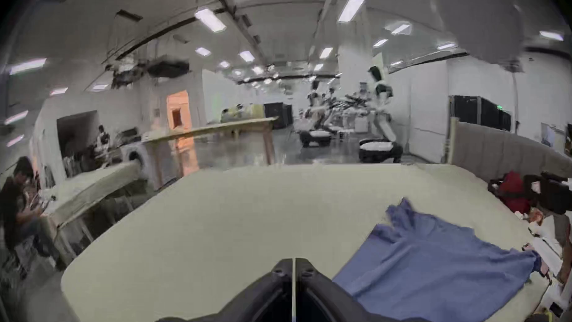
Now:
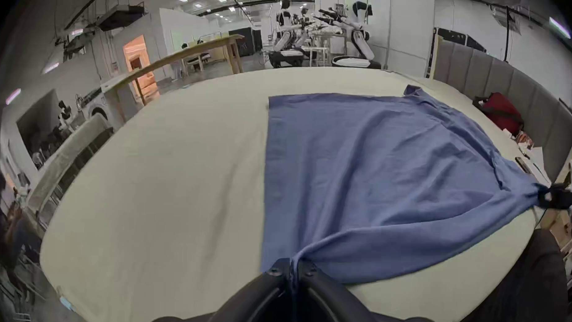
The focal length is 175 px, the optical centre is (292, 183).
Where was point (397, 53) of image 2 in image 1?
[417, 131]
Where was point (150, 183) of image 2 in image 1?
[197, 288]
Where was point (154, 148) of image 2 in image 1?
[196, 246]
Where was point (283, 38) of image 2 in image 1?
[312, 118]
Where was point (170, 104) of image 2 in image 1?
[208, 188]
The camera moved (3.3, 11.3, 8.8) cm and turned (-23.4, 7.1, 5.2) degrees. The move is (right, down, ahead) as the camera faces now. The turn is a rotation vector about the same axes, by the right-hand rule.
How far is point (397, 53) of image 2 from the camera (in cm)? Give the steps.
Match in image 1: (417, 131)
Lens distortion: too large to triangulate
Estimated depth ≈ 214.2 cm
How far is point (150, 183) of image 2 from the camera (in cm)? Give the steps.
Match in image 1: (197, 288)
Lens distortion: too large to triangulate
Estimated depth ≈ 25.7 cm
